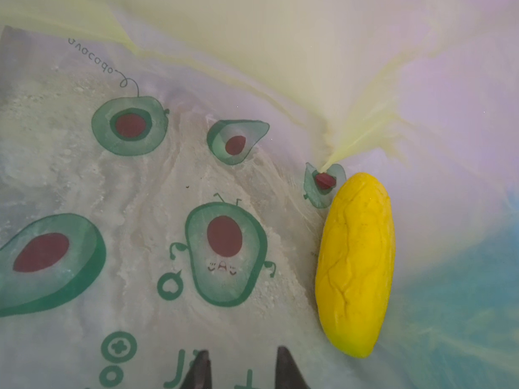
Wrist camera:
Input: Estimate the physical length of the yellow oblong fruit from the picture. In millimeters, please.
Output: 119
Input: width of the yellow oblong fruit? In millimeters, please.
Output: 52
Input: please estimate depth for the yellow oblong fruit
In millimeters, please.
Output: 185
